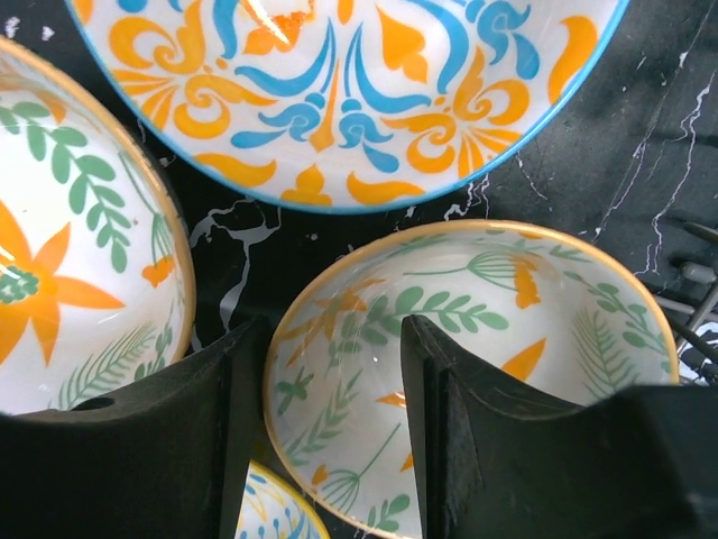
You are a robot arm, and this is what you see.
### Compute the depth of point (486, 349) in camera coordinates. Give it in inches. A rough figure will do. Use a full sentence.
The range from the camera to point (486, 349) is 7 inches.

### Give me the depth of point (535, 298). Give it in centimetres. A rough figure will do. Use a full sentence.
Point (535, 298) is at a depth of 16 centimetres.

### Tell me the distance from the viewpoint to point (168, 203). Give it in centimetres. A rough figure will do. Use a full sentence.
In this image, the depth of point (168, 203) is roughly 11 centimetres.

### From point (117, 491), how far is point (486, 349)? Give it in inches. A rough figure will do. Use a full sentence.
The distance of point (117, 491) from point (486, 349) is about 6 inches.

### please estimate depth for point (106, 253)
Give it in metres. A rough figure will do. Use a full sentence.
The estimated depth of point (106, 253) from the camera is 0.17 metres.

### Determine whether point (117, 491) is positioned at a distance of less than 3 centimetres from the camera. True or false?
false

